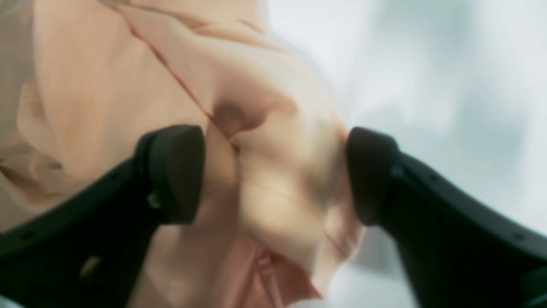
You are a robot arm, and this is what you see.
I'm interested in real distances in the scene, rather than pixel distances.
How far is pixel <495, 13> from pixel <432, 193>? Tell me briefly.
That's roughly 12.0 cm.
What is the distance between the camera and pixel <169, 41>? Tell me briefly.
It's 11.7 cm away.
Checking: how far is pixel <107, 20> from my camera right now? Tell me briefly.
That's 12.2 cm.
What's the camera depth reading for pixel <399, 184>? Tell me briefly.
6.9 cm, roughly.
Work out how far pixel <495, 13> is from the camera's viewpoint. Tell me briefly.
Looks like 11.5 cm.
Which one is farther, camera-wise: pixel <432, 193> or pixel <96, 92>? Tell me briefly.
Pixel <96, 92> is the more distant one.
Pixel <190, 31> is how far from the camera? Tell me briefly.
Its depth is about 11.7 cm.
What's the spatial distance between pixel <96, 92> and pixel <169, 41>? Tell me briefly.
I get 4.8 cm.
